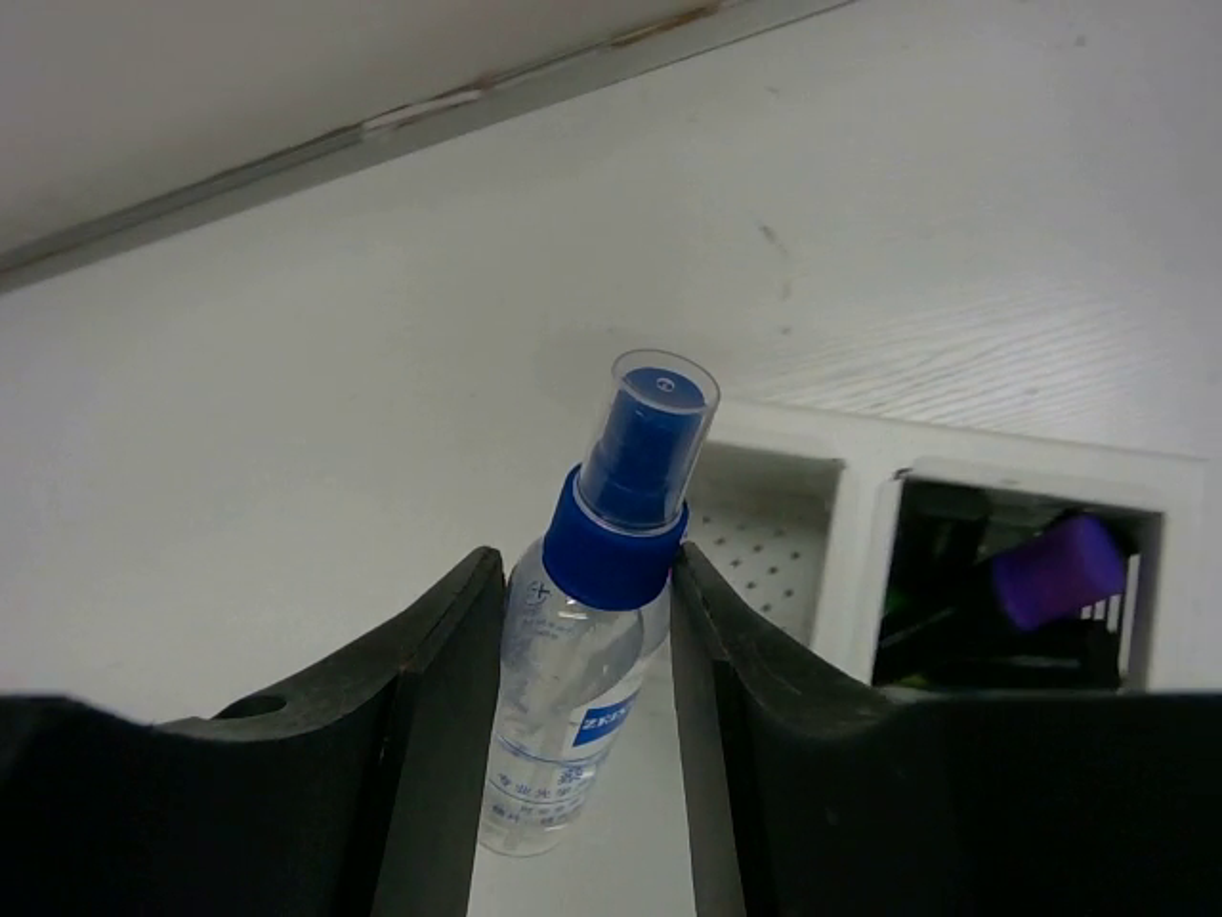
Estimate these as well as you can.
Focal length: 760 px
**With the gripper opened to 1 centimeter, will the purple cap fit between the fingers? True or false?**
False

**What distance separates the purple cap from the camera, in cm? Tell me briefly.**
Estimated at 22 centimeters.

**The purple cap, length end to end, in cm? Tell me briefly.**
Looks like 4 centimeters.

